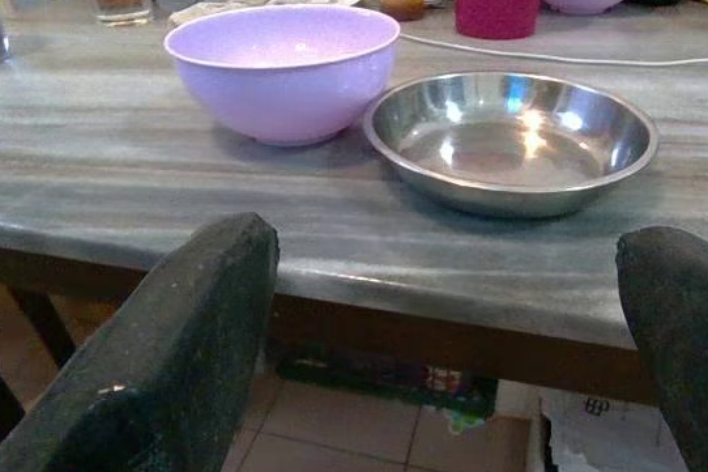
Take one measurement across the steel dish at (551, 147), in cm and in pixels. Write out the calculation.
Real size: about 14.3 cm
Edge pixels: (364, 135), (654, 154)
Size in the image = sqrt((654 - 364)^2 + (154 - 135)^2) = 291 px
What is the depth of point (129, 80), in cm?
43.9
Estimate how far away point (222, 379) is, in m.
0.073
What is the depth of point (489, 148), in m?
0.318
